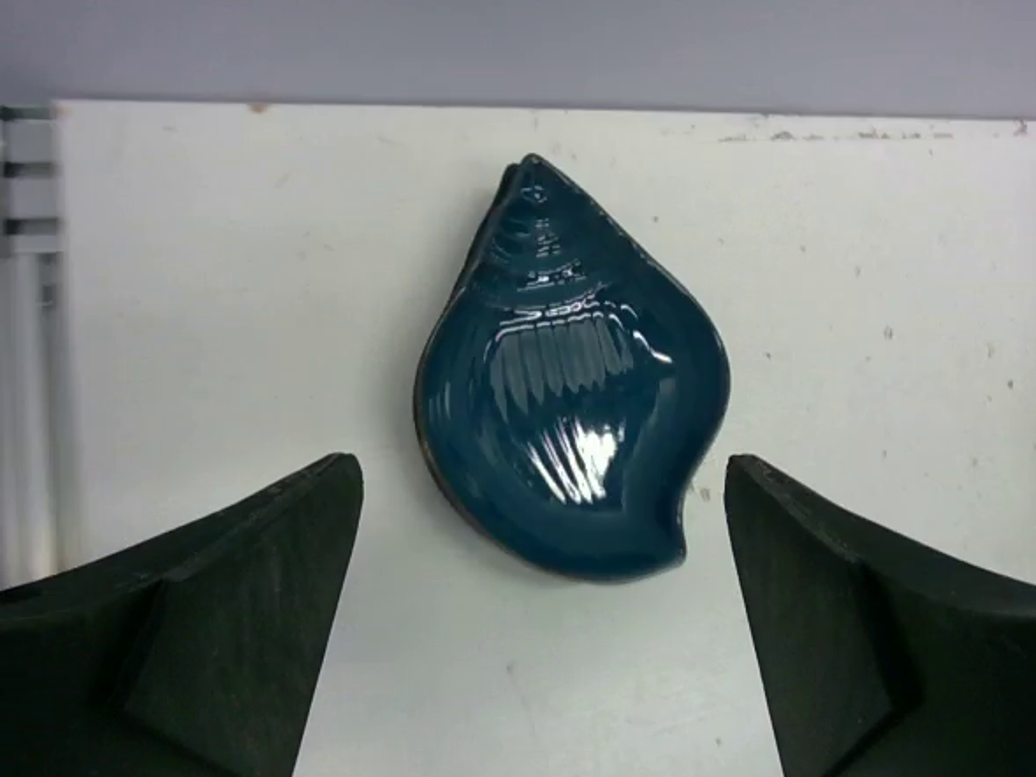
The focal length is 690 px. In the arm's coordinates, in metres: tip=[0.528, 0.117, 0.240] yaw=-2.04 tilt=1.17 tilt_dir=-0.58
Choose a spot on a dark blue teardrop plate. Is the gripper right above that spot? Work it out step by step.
Dark blue teardrop plate: pixel (572, 384)
Going straight down, the gripper lands at: (447, 538)
Gap right in the picture ≈ 0.057 m
Gap up in the picture ≈ 0.076 m
Picture right, in the arm's axes = (cos(yaw), sin(yaw)) = (cos(-2.04), sin(-2.04)) = (-0.452, -0.892)
Picture up, in the arm's axes = (-sin(yaw), cos(yaw)) = (0.892, -0.452)
Move = gap right · picture right + gap up · picture up = 0.057 · (-0.452, -0.892) + 0.076 · (0.892, -0.452) = (0.042, -0.085) m
Target = tip + move = (0.528, 0.117) + (0.042, -0.085) = (0.570, 0.032) m
Length of the move = √(0.042² + (-0.085)²) = 0.095 m
Lined up (within 0.02 m)? 0.095 ≥ 0.02, so no
